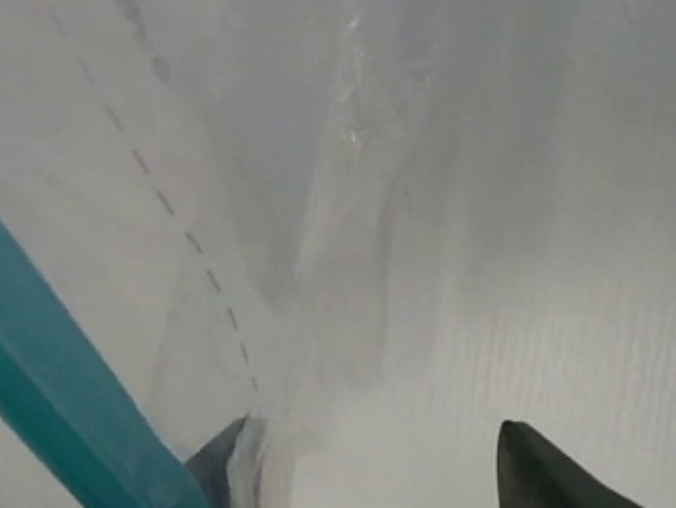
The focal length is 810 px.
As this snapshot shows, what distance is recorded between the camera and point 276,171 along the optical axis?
0.941ft

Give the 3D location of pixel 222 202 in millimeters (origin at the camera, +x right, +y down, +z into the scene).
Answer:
(-42, -18, 302)

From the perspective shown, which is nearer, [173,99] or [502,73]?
[502,73]

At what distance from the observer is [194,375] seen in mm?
332

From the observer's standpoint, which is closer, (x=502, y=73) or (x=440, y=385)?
(x=502, y=73)

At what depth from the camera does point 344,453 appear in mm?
300

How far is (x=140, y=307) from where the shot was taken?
340 mm

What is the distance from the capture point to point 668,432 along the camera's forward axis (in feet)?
0.761

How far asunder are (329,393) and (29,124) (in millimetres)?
171

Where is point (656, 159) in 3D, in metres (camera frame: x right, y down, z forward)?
(0.087, -0.026, 0.219)

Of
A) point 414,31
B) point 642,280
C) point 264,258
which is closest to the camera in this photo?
point 642,280

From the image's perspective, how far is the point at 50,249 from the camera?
36.2 centimetres

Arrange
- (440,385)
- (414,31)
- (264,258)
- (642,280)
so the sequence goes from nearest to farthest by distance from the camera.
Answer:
1. (642,280)
2. (414,31)
3. (440,385)
4. (264,258)

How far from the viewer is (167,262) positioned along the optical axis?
1.066 feet

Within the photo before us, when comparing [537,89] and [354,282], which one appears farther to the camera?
[354,282]

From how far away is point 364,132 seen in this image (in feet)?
0.873

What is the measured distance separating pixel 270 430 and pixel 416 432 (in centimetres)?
6.6

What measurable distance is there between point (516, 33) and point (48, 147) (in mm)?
205

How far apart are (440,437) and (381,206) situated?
0.270 feet

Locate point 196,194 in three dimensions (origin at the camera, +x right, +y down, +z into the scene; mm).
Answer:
(-53, -22, 308)

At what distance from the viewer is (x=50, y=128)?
0.343 metres

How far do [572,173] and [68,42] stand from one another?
0.203 meters

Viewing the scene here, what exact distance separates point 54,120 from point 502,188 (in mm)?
193
